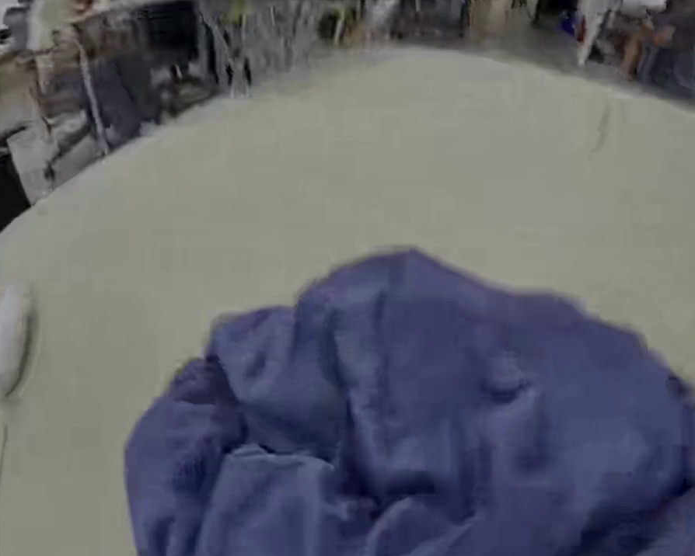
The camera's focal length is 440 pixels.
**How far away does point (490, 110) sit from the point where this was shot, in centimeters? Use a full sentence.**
Point (490, 110) appears at a camera distance of 62.8 cm.

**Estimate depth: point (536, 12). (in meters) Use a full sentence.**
From the lens, point (536, 12) is about 5.383 m away.

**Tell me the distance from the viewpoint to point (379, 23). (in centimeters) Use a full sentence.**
Point (379, 23) has a depth from the camera of 416.4 cm.

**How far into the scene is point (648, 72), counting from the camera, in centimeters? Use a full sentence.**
Point (648, 72) appears at a camera distance of 324.3 cm.

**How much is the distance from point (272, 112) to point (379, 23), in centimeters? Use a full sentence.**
The vector from point (272, 112) to point (379, 23) has a length of 423.1 cm.

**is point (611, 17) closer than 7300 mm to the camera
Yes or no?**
yes

